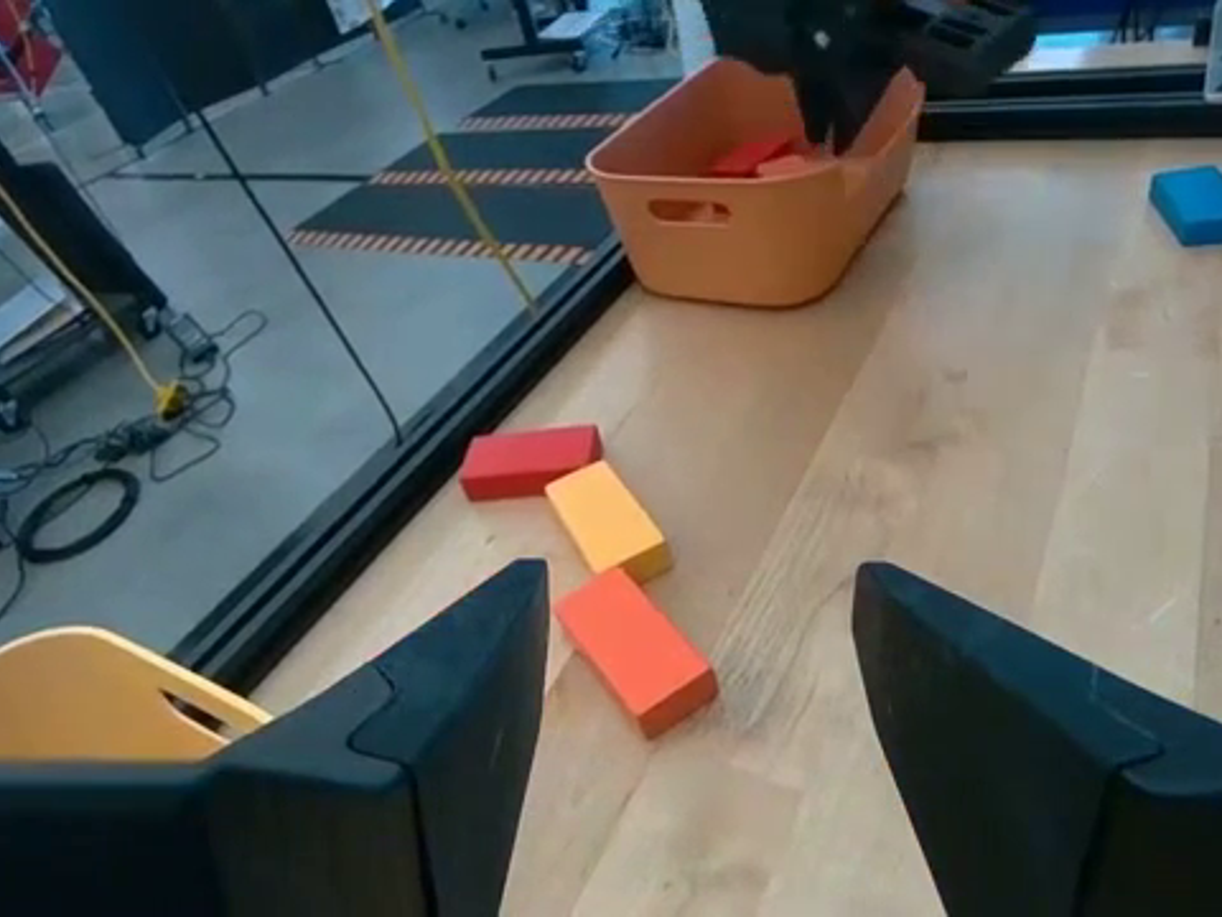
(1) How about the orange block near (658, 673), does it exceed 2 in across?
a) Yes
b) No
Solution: b)
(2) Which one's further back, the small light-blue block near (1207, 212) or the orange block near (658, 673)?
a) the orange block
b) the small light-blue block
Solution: b)
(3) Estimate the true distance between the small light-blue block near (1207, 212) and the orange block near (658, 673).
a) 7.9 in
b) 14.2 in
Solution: b)
